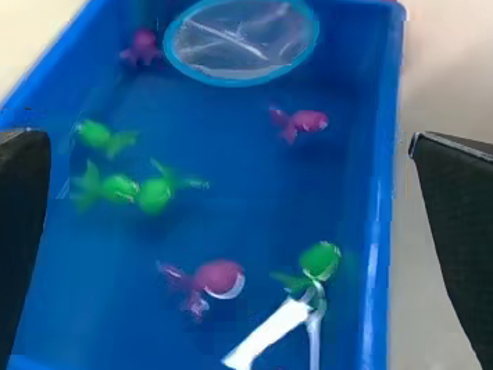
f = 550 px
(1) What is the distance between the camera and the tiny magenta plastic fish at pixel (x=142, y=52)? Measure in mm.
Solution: Its depth is about 377 mm.
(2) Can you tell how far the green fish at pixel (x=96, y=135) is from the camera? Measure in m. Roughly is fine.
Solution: 0.32 m from the camera.
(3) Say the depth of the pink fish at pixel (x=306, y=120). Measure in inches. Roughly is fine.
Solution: The camera is 13 in from the pink fish at pixel (x=306, y=120).
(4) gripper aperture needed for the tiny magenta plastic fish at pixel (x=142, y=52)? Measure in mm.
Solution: Just about 23 mm.
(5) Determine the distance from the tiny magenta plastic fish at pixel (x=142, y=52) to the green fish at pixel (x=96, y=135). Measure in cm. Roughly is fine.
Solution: Around 9 cm, point to point.
